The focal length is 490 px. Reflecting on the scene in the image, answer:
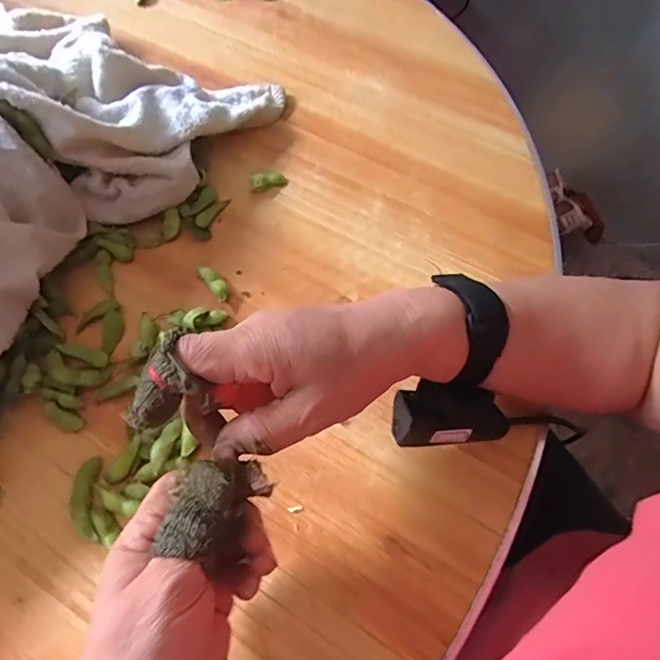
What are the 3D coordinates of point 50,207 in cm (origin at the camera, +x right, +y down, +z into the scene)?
(-20.8, -9.1, 36.6)

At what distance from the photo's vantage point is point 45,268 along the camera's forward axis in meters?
0.35

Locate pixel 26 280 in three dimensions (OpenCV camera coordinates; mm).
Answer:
(-208, -34, 337)

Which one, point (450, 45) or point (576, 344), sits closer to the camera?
point (576, 344)

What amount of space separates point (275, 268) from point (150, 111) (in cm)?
17.1

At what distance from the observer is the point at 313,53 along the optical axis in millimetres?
553

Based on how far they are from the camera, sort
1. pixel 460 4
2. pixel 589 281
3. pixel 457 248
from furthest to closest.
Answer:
pixel 460 4, pixel 457 248, pixel 589 281

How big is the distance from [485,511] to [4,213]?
1.237 feet

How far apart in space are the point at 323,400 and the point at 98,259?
0.26m

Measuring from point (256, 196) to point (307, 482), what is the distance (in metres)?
0.26

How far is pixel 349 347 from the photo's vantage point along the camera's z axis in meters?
0.24

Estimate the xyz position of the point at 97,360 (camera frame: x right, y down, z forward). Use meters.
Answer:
(-0.169, 0.022, 0.357)

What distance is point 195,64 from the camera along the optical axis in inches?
21.06

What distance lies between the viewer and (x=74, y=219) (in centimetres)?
38.9

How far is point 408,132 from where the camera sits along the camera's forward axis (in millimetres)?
495

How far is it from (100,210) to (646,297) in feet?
1.34

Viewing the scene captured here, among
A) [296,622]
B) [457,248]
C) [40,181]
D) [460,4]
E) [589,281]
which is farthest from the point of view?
[460,4]

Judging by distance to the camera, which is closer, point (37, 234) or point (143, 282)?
point (37, 234)

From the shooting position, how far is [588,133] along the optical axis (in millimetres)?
1138

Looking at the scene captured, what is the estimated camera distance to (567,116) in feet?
3.67

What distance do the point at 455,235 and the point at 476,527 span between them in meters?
0.24

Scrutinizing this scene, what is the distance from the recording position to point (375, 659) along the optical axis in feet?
0.92

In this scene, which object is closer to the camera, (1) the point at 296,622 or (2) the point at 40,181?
(1) the point at 296,622
